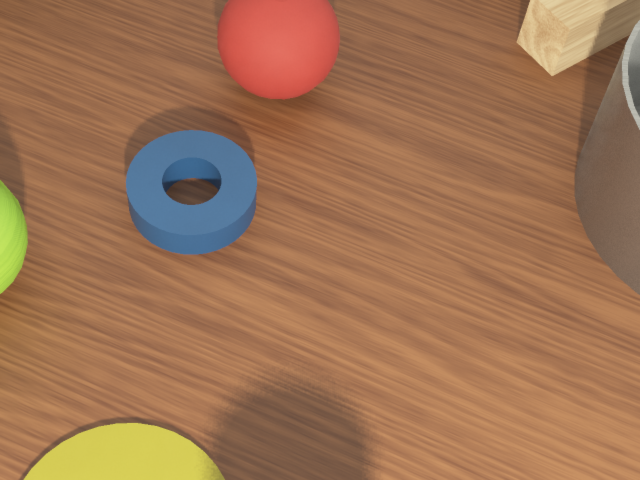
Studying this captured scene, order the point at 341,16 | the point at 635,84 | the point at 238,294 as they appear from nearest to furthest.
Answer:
the point at 238,294 → the point at 635,84 → the point at 341,16

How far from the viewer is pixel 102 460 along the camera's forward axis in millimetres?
481

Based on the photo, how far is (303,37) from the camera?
0.568m

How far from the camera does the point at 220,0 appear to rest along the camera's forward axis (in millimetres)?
659

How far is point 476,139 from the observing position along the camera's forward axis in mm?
611

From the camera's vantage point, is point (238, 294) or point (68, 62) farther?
point (68, 62)

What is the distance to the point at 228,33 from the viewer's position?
1.890 ft

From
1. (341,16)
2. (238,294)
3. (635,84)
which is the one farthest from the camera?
(341,16)

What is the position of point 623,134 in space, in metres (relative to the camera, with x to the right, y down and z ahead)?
(0.152, -0.053, 0.516)

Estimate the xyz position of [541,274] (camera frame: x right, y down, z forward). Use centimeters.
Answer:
(12.1, 1.9, 56.2)

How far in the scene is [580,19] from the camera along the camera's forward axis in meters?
0.615

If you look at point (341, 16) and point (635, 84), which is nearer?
point (635, 84)

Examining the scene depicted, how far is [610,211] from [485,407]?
12.6 centimetres

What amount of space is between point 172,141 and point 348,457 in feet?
0.655

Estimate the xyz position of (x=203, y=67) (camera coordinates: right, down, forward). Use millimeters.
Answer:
(-71, -105, 626)

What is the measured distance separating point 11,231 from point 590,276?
12.03 inches

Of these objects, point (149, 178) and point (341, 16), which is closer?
point (149, 178)

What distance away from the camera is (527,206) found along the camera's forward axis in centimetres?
58.6

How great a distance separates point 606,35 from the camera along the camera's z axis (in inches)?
25.50

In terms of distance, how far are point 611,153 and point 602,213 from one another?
0.124 ft

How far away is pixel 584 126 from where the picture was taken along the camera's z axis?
2.044ft

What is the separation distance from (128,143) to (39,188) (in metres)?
0.057

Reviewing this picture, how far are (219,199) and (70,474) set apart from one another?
16.2 cm
